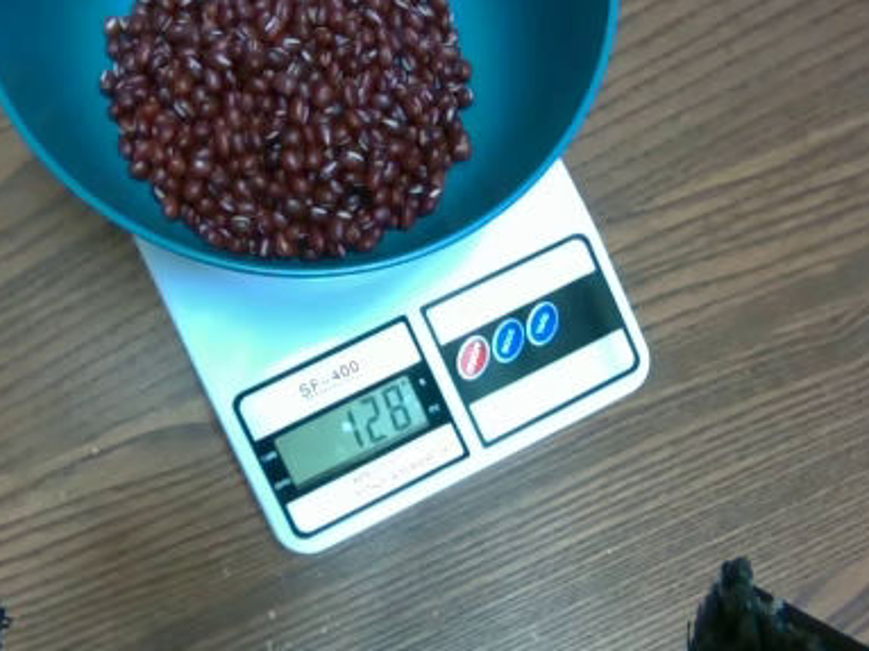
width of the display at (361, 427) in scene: 1.9cm
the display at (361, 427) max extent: 5.2cm
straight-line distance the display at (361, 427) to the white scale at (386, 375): 2.0cm
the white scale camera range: 26.0cm
